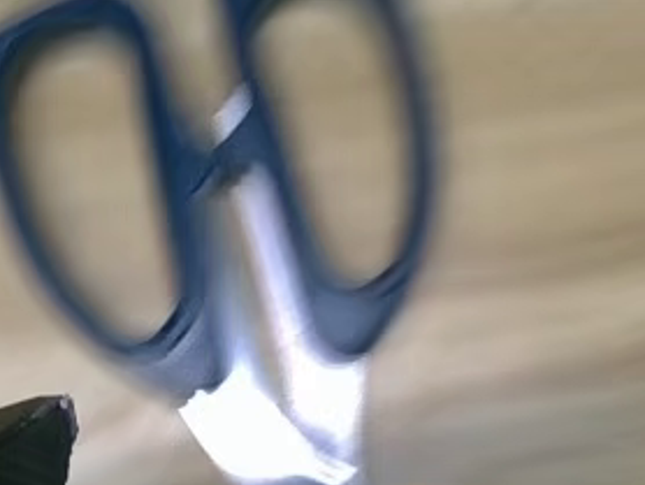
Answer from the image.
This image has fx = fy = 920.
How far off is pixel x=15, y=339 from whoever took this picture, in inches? 6.5 inches
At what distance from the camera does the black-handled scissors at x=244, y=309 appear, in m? 0.168 meters
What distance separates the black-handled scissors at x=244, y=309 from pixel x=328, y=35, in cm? 5.6 centimeters
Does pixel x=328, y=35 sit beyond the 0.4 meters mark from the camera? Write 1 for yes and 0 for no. 0
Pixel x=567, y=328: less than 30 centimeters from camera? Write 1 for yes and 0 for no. 1
